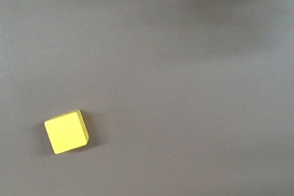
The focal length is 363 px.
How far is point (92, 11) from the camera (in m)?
0.524
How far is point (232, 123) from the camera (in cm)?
55.5
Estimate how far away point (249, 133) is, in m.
0.559
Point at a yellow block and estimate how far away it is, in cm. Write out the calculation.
Location: (67, 132)
Edges: (48, 139), (87, 126)
Size in pixels = √((87 − 48)² + (139 − 126)²) = 41 px
Physical size ≈ 5.7 cm
Depth = focal length × physical size / size in pixels = 363 × 5.7 / 41 = 50.5 cm
